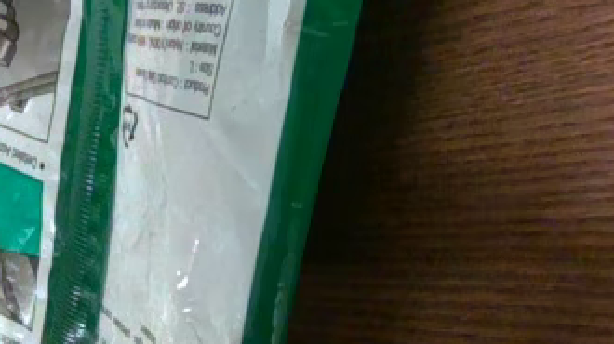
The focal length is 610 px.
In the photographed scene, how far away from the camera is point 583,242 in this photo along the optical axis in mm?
92

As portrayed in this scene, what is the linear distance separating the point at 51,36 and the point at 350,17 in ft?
0.265

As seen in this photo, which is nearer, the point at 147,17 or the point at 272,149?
the point at 272,149

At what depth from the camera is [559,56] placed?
0.094 m

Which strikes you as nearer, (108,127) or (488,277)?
(488,277)

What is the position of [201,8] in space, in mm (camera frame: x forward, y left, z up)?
(104, 18, 28)

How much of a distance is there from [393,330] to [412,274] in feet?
0.035

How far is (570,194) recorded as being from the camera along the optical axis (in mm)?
93

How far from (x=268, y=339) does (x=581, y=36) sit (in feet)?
0.206

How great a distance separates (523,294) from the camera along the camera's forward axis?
9.6 cm

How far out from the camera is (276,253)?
92mm

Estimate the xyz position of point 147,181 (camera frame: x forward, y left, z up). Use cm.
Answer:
(11.5, 3.1, -0.2)

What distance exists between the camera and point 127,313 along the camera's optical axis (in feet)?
0.393

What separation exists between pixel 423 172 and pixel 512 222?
0.053 feet

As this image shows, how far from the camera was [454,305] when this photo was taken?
10.1 centimetres

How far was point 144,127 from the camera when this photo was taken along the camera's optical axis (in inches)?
4.56

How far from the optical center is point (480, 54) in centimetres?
10.0

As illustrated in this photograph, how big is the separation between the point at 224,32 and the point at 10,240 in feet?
0.291

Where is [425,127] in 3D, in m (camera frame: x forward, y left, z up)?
(0.105, -0.019, 0.007)
